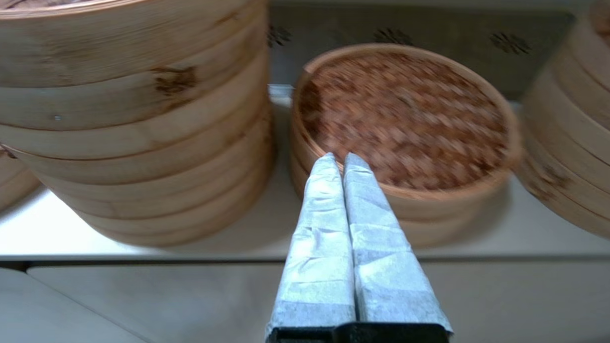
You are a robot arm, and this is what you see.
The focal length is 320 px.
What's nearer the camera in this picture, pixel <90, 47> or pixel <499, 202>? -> That would be pixel <90, 47>.
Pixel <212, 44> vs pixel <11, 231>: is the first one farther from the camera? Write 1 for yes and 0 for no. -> 0
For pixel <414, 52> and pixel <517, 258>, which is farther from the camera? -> Pixel <414, 52> is more distant.
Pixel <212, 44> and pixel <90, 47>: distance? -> It comes to 0.076 metres.
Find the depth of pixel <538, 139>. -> Its depth is about 0.418 metres.
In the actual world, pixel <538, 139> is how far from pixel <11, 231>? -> Estimated: 0.681 metres.
